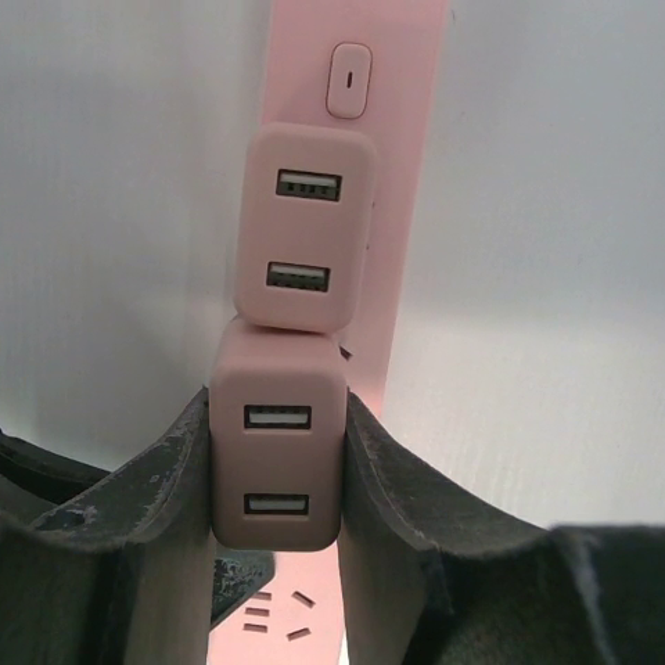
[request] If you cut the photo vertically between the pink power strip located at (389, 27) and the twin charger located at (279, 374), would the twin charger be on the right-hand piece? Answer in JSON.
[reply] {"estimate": "no"}
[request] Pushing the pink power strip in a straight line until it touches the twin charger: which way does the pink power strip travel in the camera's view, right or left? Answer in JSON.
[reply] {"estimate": "left"}
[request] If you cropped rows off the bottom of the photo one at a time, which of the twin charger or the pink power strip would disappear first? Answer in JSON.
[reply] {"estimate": "the twin charger"}
